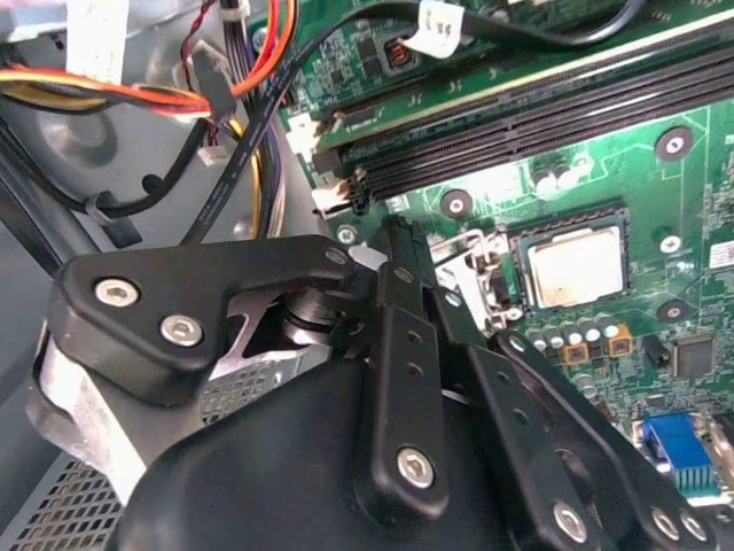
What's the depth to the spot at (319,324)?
~11.4 cm
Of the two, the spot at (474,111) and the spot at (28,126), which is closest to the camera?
the spot at (474,111)
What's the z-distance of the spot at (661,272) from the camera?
~18.2 cm
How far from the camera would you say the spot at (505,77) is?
~11.7 cm
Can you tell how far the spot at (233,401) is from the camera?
~14.6 cm
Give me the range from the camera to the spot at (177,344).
~6.9 cm
